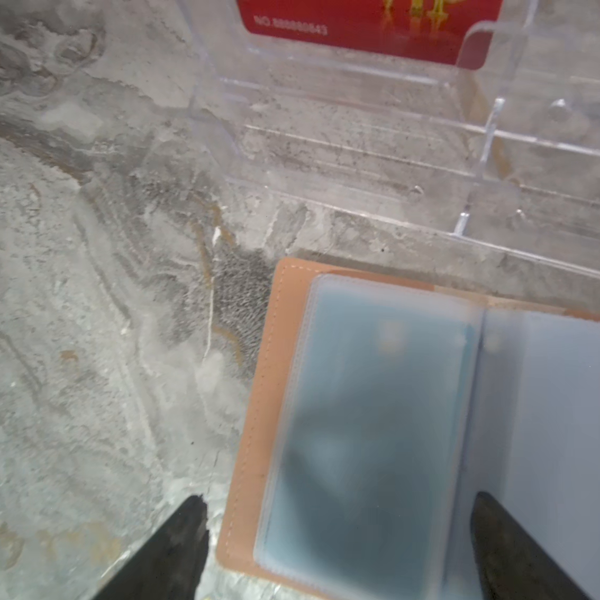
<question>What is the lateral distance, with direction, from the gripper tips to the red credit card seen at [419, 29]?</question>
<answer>From here, 2.4 cm right.</answer>
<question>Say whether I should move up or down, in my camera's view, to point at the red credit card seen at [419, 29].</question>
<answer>Head up to aim at the red credit card seen at [419, 29].</answer>
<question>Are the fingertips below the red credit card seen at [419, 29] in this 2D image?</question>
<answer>Yes.</answer>
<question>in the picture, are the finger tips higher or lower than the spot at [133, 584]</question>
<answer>The finger tips are higher in the picture.</answer>
